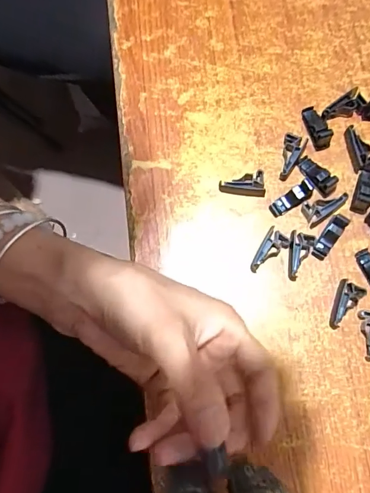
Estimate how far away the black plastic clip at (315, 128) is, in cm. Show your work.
Edge pixels: (308, 106), (327, 148)
Physical span ≈ 3.1 cm
Apparent span = √((327 − 308)² + (148 − 106)²) = 46 px
Focal length ≈ 390 px
Depth = focal length × physical span / apparent span = 390 × 3.1 / 46 = 26.3 cm
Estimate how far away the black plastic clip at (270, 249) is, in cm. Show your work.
Edge pixels: (282, 233), (251, 271)
Physical span ≈ 3.2 cm
Apparent span = √((282 − 251)² + (271 − 233)²) = 49 px
Depth = focal length × physical span / apparent span = 390 × 3.2 / 49 = 25.5 cm
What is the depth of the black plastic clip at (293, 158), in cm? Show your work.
Edge pixels: (297, 135), (282, 180)
Physical span ≈ 3.2 cm
Apparent span = √((297 − 282)² + (180 − 135)²) = 47 px
Depth = focal length × physical span / apparent span = 390 × 3.2 / 47 = 26.6 cm
